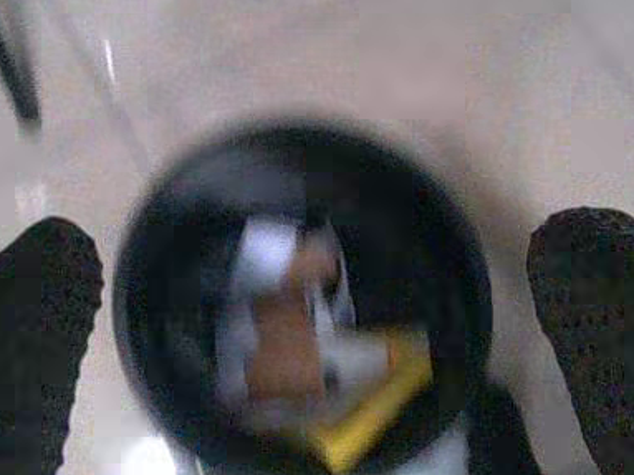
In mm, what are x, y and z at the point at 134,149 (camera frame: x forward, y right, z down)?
(671, -185, -89)

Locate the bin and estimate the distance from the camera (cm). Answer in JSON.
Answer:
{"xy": [452, 297], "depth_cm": 48.9}

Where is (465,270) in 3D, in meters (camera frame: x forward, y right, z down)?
(0.476, 0.101, 0.022)

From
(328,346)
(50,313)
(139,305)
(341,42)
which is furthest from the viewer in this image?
(341,42)

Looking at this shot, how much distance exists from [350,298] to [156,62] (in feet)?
1.037

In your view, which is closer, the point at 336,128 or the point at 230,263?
the point at 336,128

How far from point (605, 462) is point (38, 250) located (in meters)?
0.074

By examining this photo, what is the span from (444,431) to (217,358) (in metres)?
0.229

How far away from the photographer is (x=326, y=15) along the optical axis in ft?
2.455

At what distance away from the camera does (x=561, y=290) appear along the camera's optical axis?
95 mm

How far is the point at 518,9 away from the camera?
0.814 meters

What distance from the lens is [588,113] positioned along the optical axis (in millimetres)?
806

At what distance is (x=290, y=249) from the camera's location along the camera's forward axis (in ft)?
1.979

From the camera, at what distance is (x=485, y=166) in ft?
2.502

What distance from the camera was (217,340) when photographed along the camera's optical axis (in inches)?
23.20

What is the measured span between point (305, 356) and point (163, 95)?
307 millimetres

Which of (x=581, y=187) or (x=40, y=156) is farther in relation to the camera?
(x=581, y=187)

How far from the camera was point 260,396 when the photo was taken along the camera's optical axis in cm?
57.6
